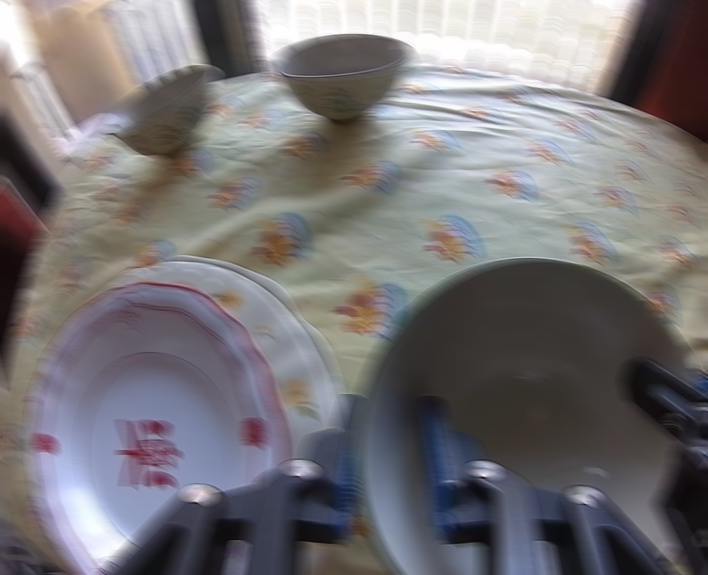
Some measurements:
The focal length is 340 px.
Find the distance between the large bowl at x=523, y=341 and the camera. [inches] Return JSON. {"answer_in": 4.2}
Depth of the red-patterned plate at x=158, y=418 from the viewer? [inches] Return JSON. {"answer_in": 6.0}
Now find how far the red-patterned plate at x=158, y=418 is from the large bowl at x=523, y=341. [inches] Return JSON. {"answer_in": 7.2}
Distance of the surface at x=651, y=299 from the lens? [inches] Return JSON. {"answer_in": 7.4}
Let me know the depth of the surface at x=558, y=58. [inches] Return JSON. {"answer_in": 56.9}
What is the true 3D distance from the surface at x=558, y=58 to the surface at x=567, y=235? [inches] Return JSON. {"answer_in": 85.1}
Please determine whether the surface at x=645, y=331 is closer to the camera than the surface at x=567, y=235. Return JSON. {"answer": true}
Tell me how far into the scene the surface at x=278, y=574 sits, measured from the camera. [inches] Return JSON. {"answer_in": 1.6}
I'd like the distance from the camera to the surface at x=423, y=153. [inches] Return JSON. {"answer_in": 10.5}
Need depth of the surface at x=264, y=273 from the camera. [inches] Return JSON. {"answer_in": 8.6}
